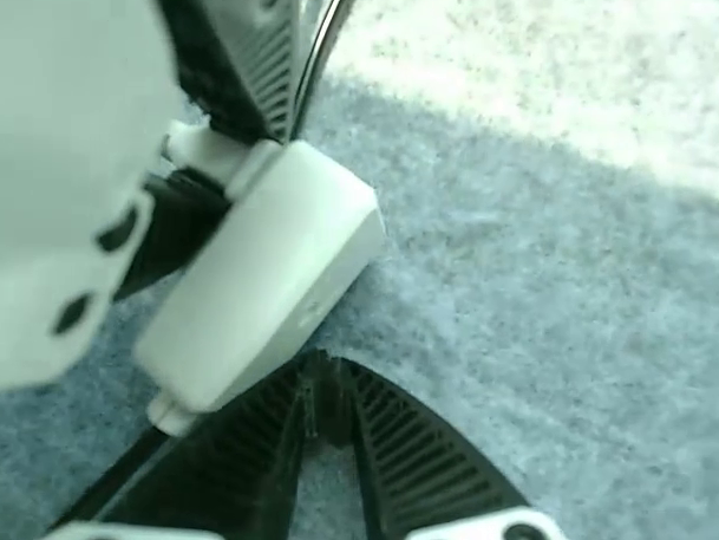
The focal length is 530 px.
Query: How far is the spot at [568, 399] beyond the spot at [300, 181] as seen from the camera? Answer in a sentence.
Result: The additional distance from the camera to the spot at [568, 399], beyond the spot at [300, 181], is 1.0 in.
